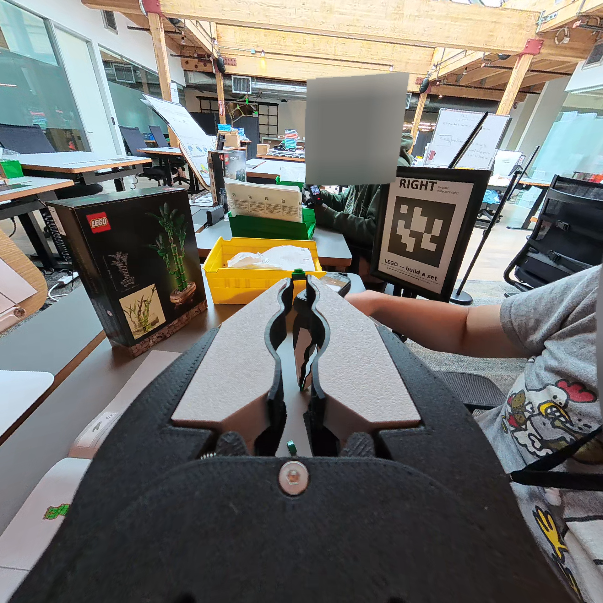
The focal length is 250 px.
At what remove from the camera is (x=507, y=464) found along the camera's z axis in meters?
0.324

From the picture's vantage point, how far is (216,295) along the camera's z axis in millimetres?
605

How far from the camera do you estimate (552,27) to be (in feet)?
13.767

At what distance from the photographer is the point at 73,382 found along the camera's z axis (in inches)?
16.04

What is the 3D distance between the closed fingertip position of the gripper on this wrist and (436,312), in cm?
41.1

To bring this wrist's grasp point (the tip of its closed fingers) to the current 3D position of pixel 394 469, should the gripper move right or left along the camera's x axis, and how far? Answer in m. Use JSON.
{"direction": "right", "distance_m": 0.019}

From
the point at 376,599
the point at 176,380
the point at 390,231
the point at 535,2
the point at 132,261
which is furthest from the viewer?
the point at 535,2

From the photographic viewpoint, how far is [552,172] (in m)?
4.994

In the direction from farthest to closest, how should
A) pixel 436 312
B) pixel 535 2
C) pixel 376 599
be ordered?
pixel 535 2, pixel 436 312, pixel 376 599

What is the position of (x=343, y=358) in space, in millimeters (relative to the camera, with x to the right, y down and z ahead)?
(14, 19, 82)

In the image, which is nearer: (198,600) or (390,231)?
(198,600)

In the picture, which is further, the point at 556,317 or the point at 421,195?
the point at 421,195

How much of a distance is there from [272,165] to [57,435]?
2484 mm

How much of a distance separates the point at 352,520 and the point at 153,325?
516 mm

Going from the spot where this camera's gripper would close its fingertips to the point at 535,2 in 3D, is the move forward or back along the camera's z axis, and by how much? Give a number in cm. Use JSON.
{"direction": "forward", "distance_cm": 428.3}

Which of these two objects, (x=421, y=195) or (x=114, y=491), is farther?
(x=421, y=195)

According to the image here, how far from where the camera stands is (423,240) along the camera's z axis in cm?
63.5

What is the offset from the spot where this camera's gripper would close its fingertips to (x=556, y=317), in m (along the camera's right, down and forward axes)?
(0.339, 0.036, 0.182)

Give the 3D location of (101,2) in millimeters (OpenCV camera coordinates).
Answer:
(-3570, -5334, 4511)

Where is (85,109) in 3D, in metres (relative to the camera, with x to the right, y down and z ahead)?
(-4.114, -3.648, 4.813)

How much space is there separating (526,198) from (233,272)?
658.4cm

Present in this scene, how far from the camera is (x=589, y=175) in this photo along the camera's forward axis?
4.317 metres

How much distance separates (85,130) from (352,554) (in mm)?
7147

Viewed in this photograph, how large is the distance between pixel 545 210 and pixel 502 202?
0.986 feet

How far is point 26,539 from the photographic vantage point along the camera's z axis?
0.821 feet

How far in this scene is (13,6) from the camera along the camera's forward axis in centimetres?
355.6

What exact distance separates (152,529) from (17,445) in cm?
46.0
